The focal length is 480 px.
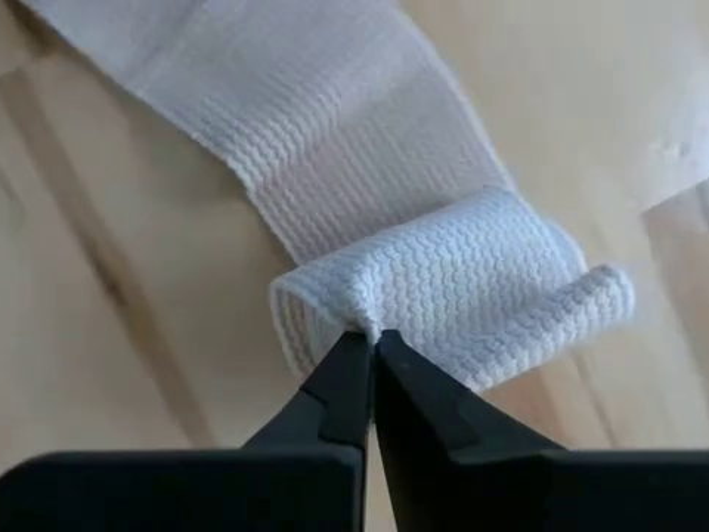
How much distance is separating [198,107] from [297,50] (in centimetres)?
3.4

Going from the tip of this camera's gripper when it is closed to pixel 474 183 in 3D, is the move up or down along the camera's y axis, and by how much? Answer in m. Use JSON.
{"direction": "up", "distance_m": 0.046}

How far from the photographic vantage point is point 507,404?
171mm

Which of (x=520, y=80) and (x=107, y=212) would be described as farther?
(x=520, y=80)

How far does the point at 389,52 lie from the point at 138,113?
7.8 cm

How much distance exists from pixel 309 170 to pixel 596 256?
107 mm

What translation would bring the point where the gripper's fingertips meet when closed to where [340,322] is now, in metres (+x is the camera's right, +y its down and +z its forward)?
(-0.007, -0.006, 0.003)

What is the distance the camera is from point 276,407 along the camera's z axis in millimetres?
153

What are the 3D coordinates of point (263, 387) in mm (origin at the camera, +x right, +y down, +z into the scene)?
(-29, 39, 151)

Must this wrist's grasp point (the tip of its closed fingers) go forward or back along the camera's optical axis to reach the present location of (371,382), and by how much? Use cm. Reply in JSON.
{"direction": "back", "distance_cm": 2.5}

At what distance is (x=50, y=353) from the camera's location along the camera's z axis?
13.6cm

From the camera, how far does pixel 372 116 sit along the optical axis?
0.149m

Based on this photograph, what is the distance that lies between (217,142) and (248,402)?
81 mm

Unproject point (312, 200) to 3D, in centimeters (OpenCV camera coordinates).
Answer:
(-1.3, -2.0, 14.7)

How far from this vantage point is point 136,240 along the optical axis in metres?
0.139

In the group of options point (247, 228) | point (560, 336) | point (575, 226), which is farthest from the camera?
point (575, 226)

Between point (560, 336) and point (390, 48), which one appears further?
point (390, 48)

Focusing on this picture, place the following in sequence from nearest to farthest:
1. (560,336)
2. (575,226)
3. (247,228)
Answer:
(560,336), (247,228), (575,226)

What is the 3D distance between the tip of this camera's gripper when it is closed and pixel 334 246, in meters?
0.048

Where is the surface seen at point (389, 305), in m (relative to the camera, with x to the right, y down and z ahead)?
(0.009, 0.010, 0.121)

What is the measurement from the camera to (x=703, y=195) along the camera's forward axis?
0.598ft

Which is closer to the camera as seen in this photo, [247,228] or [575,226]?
[247,228]

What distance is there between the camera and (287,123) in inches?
5.56

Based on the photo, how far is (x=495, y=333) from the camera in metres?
0.125

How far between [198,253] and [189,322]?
22 mm

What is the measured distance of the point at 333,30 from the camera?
14.4 centimetres

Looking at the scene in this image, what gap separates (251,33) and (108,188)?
6.3 centimetres
